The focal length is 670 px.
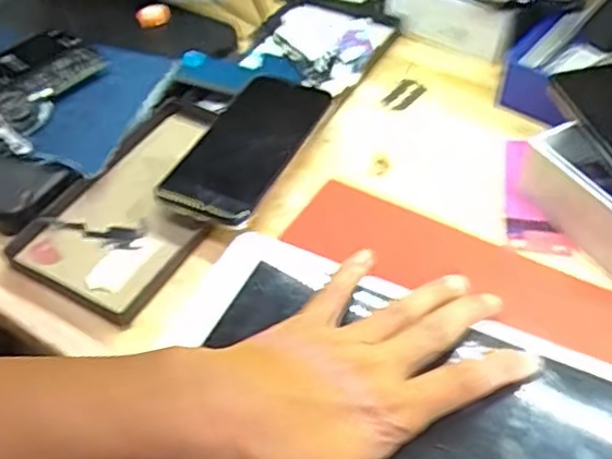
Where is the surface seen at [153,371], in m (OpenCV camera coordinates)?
(-0.066, 0.061, 0.284)

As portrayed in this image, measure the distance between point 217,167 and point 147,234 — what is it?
0.063 metres

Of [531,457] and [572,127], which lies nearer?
[531,457]

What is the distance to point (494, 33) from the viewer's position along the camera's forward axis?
0.502 meters

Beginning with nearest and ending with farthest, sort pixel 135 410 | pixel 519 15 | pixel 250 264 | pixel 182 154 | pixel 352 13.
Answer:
1. pixel 135 410
2. pixel 250 264
3. pixel 182 154
4. pixel 519 15
5. pixel 352 13

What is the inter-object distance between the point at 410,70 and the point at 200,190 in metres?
0.202

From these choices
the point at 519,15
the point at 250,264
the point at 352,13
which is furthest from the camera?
the point at 352,13

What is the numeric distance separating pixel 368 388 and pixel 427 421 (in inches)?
1.25

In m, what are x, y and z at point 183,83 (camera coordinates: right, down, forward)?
(-0.090, -0.108, 0.488)

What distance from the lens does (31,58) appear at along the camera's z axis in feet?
1.554

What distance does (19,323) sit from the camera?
0.381 m

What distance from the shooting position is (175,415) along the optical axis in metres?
0.268

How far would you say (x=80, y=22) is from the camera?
509 millimetres

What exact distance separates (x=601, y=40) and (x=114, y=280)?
42.0 cm

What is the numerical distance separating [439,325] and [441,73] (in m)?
0.252

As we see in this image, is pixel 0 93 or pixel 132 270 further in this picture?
pixel 0 93

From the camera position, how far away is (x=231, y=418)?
274 millimetres

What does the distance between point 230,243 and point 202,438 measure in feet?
0.489

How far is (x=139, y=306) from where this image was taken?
14.92 inches

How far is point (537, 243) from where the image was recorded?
409 mm

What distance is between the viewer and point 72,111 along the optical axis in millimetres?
456

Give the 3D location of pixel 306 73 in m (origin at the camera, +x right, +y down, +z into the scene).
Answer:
(0.000, -0.121, 0.515)

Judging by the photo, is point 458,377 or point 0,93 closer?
point 458,377
